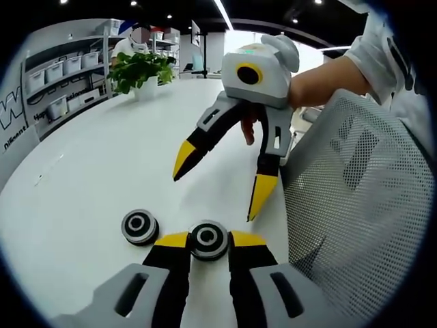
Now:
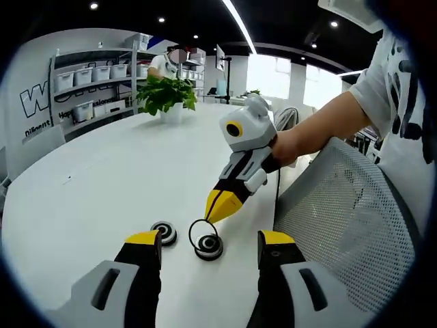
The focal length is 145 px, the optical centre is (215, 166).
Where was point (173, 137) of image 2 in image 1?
[148, 112]
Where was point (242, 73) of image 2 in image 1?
[218, 50]
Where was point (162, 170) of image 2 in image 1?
[135, 147]
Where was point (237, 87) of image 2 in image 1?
[213, 63]
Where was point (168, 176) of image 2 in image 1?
[143, 153]
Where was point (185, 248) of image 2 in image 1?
hidden
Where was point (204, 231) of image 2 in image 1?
[196, 220]
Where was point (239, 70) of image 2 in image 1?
[215, 47]
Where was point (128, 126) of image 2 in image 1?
[100, 111]
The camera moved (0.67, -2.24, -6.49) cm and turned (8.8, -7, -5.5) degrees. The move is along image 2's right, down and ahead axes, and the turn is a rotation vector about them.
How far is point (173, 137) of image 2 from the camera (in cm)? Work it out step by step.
Match in image 1: (148, 112)
Lens distortion: too large to triangulate
Depth ≈ 60.6 cm
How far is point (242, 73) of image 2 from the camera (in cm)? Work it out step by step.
Match in image 1: (218, 50)
Lens distortion: too large to triangulate
Depth ≈ 469.6 cm
